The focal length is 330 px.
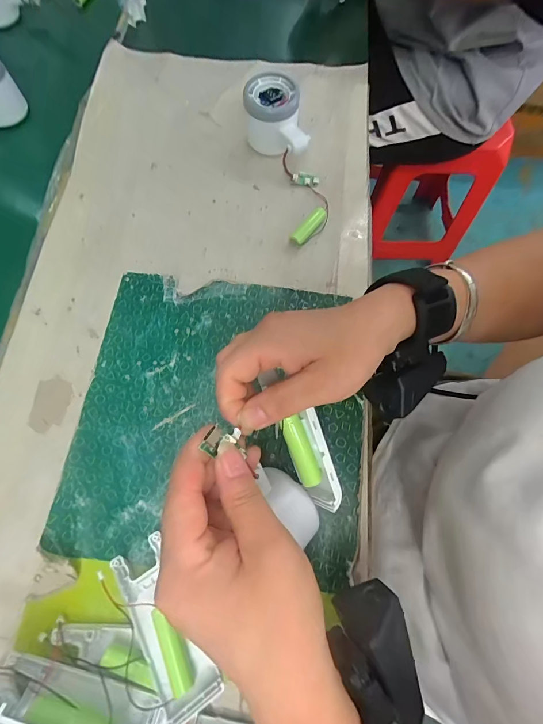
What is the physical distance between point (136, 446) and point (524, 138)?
170.3cm

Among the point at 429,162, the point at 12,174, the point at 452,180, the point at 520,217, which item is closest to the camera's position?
the point at 12,174

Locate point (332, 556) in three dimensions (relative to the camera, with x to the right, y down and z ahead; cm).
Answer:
(4.7, 14.8, 24.8)

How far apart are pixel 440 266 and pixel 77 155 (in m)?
0.41

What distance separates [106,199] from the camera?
1.159 ft

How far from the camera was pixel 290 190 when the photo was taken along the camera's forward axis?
14.32 inches

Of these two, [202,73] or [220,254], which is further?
[202,73]

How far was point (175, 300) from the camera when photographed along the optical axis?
31.3 cm

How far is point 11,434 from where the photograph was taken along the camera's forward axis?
0.909 feet

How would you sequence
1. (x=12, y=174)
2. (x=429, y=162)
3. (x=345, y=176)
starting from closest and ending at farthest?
(x=345, y=176) < (x=12, y=174) < (x=429, y=162)

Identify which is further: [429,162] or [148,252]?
[429,162]

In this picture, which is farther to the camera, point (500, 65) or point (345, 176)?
point (500, 65)

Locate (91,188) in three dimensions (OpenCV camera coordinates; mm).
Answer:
(-198, -191, 357)

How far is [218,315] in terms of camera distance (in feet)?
1.02

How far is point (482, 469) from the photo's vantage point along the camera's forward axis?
0.597 ft

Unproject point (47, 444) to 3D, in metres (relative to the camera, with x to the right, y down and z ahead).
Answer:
(-0.189, 0.069, 0.275)

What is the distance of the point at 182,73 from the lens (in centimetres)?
41.2

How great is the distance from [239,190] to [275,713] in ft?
1.32

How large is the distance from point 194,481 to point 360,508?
16.0cm

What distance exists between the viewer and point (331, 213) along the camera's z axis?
34.7 centimetres

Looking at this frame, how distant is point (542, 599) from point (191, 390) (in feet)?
0.82

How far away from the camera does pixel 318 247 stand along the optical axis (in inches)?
13.28

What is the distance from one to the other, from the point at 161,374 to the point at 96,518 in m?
0.12
